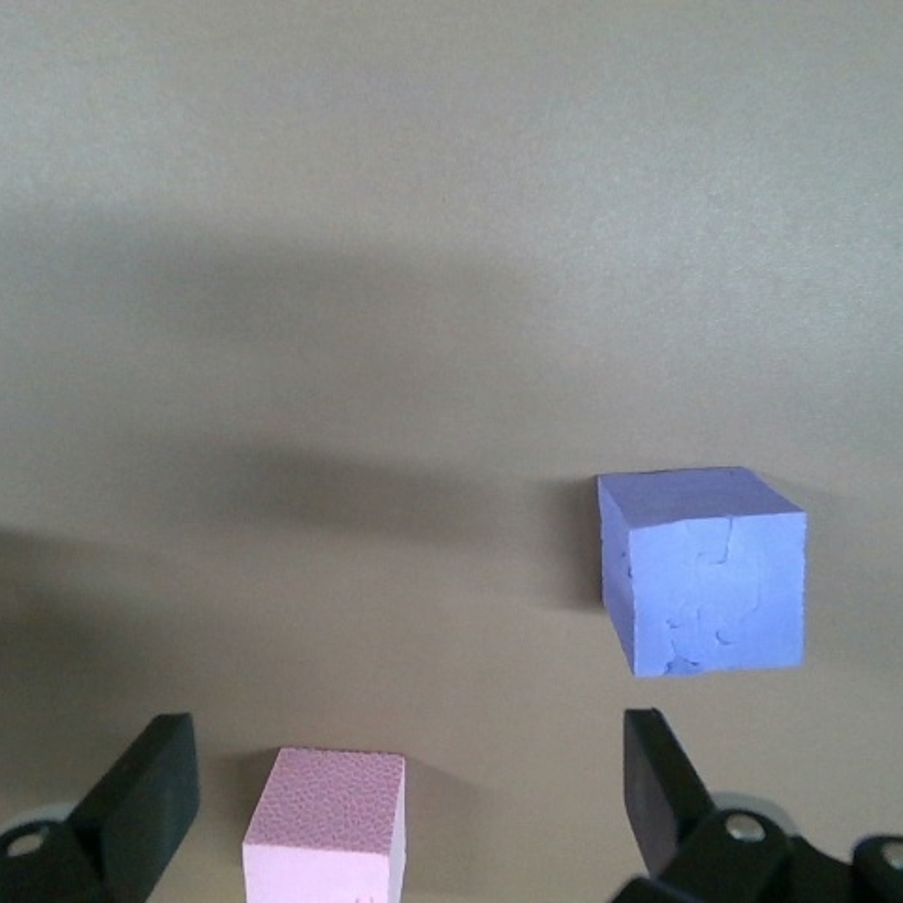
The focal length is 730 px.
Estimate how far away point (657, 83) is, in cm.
26.3
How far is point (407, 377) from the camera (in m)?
0.296
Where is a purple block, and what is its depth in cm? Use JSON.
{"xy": [700, 574], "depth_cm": 25.3}
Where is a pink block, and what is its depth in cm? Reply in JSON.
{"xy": [324, 828], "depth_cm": 29.8}
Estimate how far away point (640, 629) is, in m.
0.258
